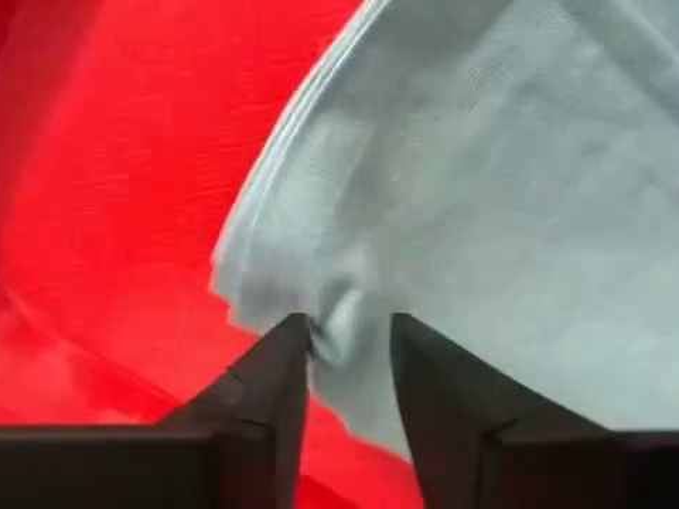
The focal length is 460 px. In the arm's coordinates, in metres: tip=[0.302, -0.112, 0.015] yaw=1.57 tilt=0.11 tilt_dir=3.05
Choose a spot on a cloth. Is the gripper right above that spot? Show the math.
Cloth: pixel (350, 332)
Where the gripper would land: (353, 329)
Error right in the picture ≈ -0.001 m
Error up in the picture ≈ -0.001 m
Picture right, in the arm's axes = (cos(yaw), sin(yaw)) = (cos(1.57), sin(1.57)) = (0.001, 1.000)
Picture up, in the arm's axes = (-sin(yaw), cos(yaw)) = (-1.000, 0.001)
Move = error right * picture right + error up * picture up = -0.001 * (0.001, 1.000) + (-0.001) * (-1.000, 0.001) = (0.001, -0.001) m
Target = tip + move = (0.302, -0.112) + (0.001, -0.001) = (0.303, -0.113) m
Length of the move = sqrt(0.001^2 + (-0.001)^2) = 0.001 m
Lined up (within 0.02 m)? 0.001 < 0.02, so yes
